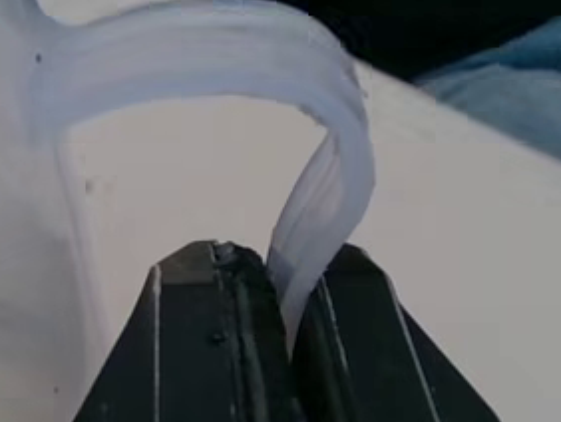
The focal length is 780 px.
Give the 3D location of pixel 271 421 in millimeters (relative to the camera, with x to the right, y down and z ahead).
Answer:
(-1, 16, 59)

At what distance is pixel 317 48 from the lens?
0.237 ft

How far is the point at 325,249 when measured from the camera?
0.071m

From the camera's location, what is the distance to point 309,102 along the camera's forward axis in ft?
0.235

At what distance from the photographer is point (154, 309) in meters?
0.067

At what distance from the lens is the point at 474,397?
0.063 meters

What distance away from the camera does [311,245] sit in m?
0.071

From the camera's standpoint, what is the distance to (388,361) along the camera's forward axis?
0.208 feet

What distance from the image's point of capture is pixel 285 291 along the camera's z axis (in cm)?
7.0

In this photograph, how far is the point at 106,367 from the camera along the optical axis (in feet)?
0.205
